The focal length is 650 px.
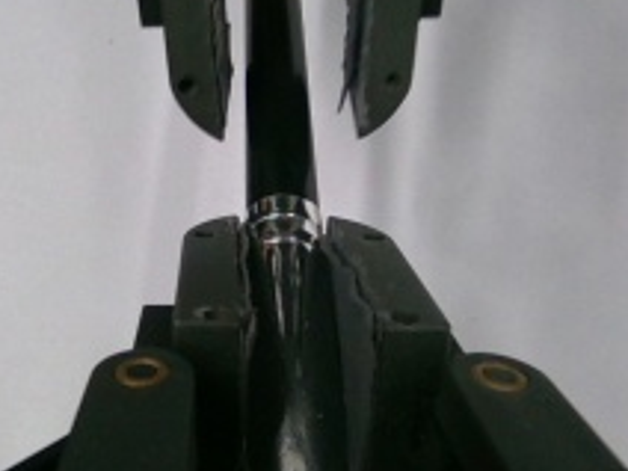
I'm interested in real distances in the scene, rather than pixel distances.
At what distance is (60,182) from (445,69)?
0.380 ft

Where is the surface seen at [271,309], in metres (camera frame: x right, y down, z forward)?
(-0.006, 0.010, 0.089)

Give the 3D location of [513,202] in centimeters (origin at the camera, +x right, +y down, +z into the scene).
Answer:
(5.4, -0.9, 18.7)

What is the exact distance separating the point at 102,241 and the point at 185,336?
0.12 m

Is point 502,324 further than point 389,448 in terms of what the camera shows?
Yes

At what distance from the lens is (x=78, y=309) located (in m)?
0.18

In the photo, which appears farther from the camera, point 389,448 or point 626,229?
point 626,229

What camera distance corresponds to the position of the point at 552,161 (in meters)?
0.19

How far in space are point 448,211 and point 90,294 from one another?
0.10 meters

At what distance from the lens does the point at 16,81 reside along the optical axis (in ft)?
0.60

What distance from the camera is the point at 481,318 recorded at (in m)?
0.18

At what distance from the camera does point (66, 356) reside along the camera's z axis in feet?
0.58

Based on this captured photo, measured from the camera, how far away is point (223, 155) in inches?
7.25

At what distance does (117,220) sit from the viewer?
0.18m

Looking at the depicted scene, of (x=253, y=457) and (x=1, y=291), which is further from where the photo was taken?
(x=1, y=291)

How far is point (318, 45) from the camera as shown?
18.8cm

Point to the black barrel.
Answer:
(274, 90)

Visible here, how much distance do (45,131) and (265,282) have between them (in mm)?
123
